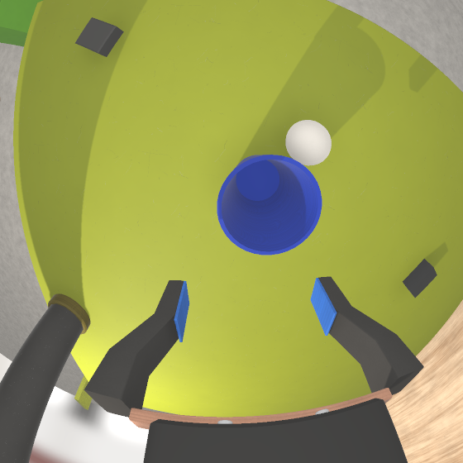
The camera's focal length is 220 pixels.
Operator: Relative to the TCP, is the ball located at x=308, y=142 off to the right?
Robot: Yes.
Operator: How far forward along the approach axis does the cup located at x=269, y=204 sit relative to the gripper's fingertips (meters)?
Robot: 0.10 m.
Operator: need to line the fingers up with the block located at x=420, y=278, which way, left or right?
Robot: Right.
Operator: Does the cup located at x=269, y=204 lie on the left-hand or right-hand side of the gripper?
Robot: Right.
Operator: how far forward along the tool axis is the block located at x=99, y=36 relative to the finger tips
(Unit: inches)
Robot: 4 in.
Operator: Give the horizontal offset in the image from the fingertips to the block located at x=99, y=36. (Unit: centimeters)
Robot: Left 14 cm.
